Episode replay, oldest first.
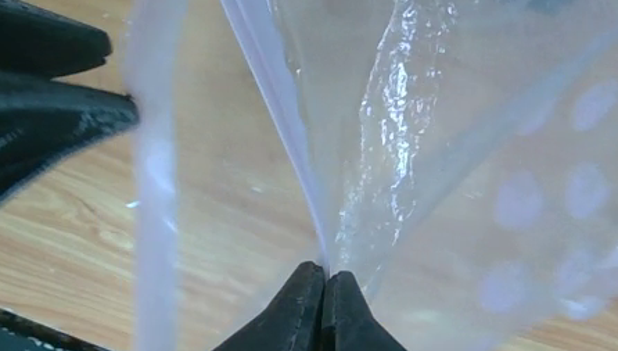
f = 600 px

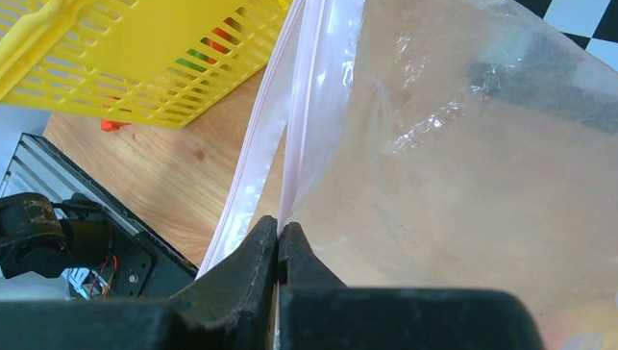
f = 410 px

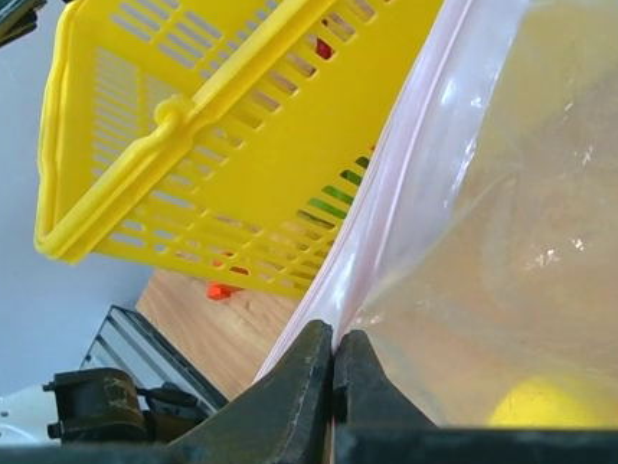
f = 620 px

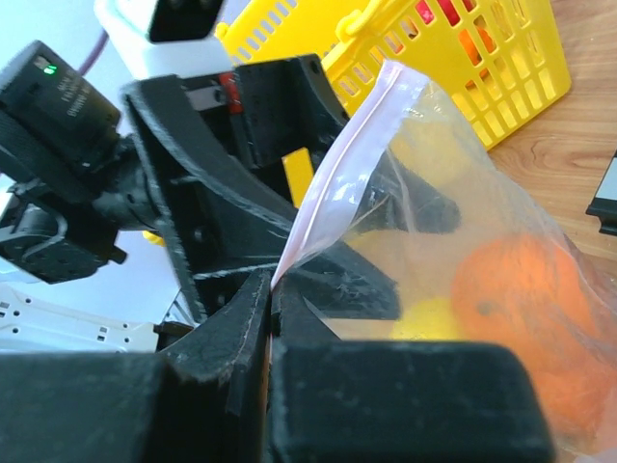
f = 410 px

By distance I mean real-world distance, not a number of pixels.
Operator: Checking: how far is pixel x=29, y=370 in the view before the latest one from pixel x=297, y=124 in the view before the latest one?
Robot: 60.4 centimetres
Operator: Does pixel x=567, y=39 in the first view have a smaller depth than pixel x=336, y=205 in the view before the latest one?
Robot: yep
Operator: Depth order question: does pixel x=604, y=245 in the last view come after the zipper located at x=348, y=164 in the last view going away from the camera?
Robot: yep
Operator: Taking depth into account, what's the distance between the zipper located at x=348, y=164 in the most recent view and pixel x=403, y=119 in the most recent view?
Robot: 2.6 centimetres
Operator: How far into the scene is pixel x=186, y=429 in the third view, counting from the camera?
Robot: 57.6 centimetres
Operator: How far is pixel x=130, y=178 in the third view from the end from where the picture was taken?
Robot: 55.6 centimetres
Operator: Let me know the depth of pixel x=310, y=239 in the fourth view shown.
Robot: 13.3 centimetres
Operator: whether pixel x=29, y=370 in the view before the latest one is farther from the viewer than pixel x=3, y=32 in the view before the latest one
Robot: yep
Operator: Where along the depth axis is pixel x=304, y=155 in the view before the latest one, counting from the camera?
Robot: 41.2 centimetres
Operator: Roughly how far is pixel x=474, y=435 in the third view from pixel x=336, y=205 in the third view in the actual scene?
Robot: 43.1 centimetres
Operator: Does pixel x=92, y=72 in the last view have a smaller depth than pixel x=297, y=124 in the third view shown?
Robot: nope
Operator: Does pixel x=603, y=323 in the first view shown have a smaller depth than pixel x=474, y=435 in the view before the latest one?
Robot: nope
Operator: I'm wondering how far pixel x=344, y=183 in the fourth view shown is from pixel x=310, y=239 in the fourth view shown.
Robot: 2.1 centimetres
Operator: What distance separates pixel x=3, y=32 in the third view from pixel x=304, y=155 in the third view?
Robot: 19.5 centimetres
